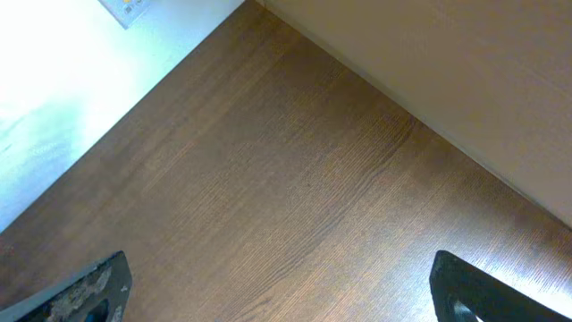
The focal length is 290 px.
1. How much distance separates the camera from pixel (72,133), in cm? Format: JSON
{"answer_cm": 49.0}
2. Is pixel (134,73) at less than 25 centimeters from the camera? Format: JSON
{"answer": false}
3. From this vantage point, how far off is pixel (181,221), in cm? Format: JSON
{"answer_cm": 48.2}
4. depth from camera for pixel (159,72)
Report lengths in cm. Format: JSON
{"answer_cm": 54.4}
5. I want the one farther from the camera, pixel (172,271) or pixel (453,37). Format: JSON
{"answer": "pixel (172,271)"}
6. What depth does the camera see pixel (29,55) at, in cm? Format: JSON
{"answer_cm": 36.5}
